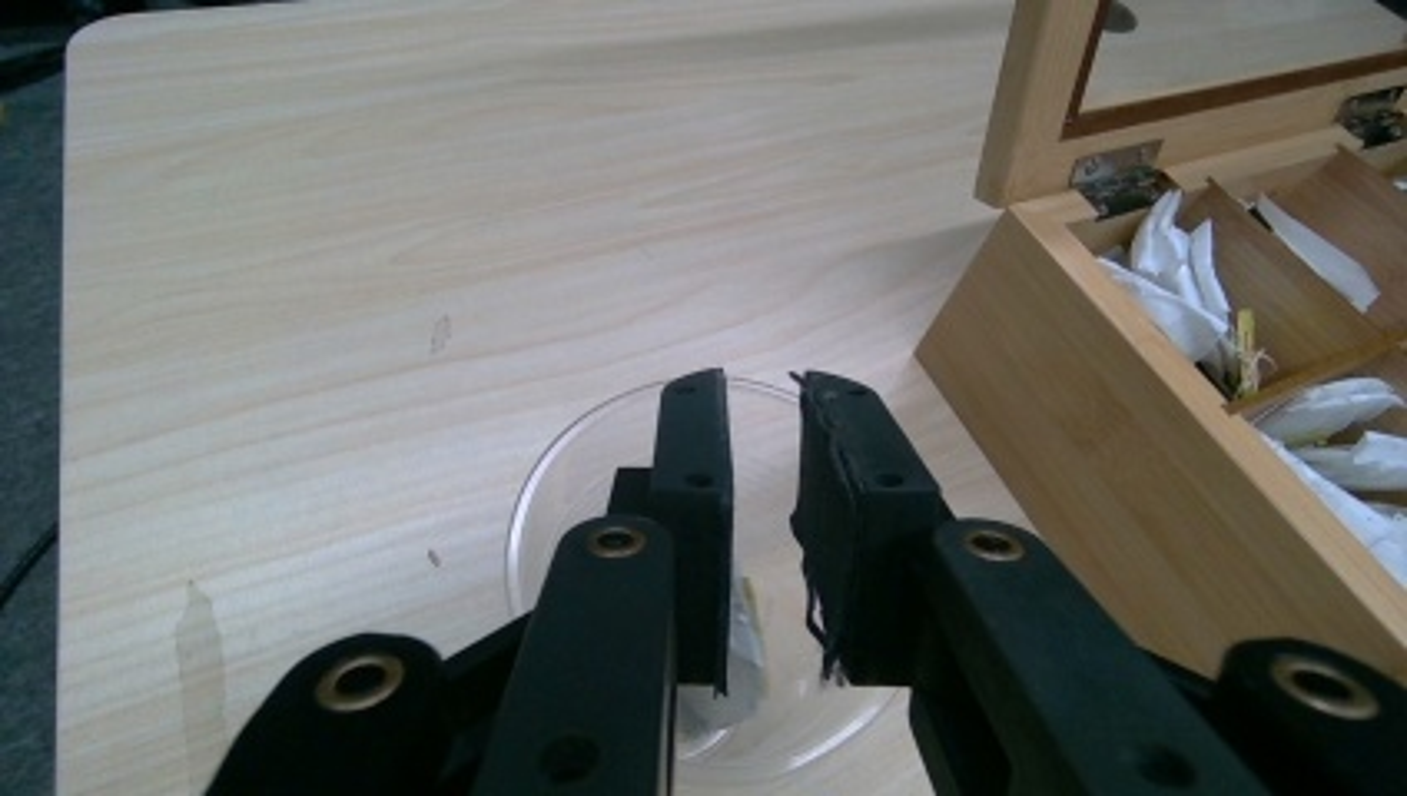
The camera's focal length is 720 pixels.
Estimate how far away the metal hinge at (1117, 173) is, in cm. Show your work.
Physical size ≈ 2.0 cm
Opposite edges: (1112, 150), (1126, 212)
Apparent size = √((1126 − 1112)² + (212 − 150)²) = 64 px
Distance from the camera = focal length × physical size ÷ apparent size = 720 × 2.0 ÷ 64 = 22.5 cm
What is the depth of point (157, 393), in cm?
22.6
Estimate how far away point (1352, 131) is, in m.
0.272
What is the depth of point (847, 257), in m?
0.300
